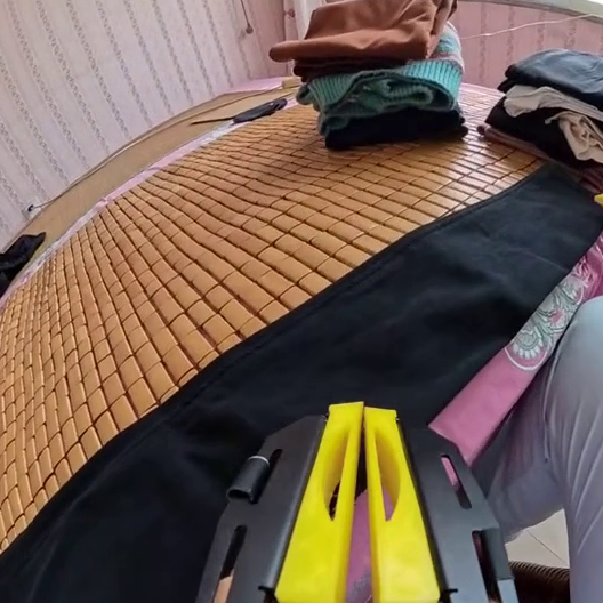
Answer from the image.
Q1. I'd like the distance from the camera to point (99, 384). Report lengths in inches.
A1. 15.9 inches

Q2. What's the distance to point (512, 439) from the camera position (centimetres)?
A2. 41.3 centimetres

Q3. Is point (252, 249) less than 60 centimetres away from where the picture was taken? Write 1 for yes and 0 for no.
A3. 1

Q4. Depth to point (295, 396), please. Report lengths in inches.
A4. 10.8 inches

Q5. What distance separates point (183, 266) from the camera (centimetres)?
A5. 53.5 centimetres

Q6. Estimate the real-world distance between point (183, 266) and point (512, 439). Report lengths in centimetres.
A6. 61.6 centimetres

